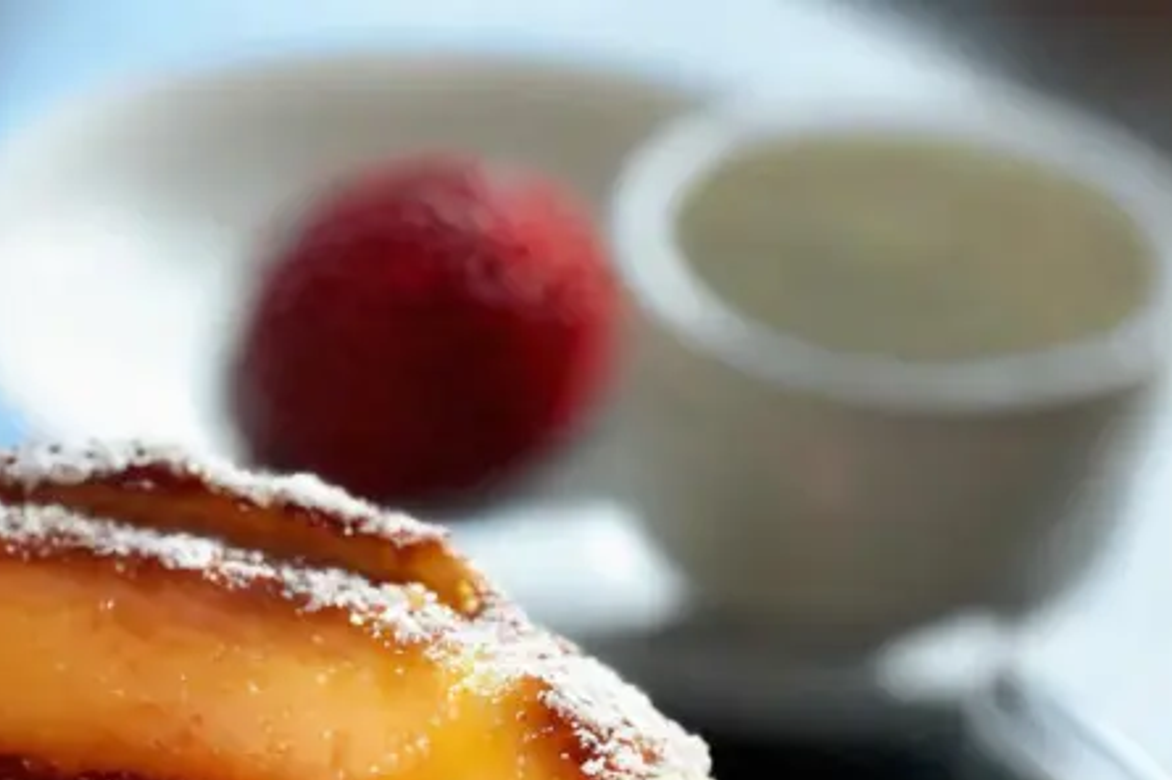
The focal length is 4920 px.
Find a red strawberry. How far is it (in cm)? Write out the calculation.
Pixel: (425, 330)
Opposite edges: (243, 428), (596, 238)
Span in the image = sqrt((596 - 243)^2 + (428 - 238)^2) = 401 px
Actual span ≈ 4.1 cm
Depth = focal length * actual span / span in the image = 4920 * 4.1 / 401 = 50.3 cm
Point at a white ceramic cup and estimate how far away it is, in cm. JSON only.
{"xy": [891, 351], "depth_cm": 49.7}
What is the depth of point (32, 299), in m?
0.536
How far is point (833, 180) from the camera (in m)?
0.499
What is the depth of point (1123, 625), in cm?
47.6
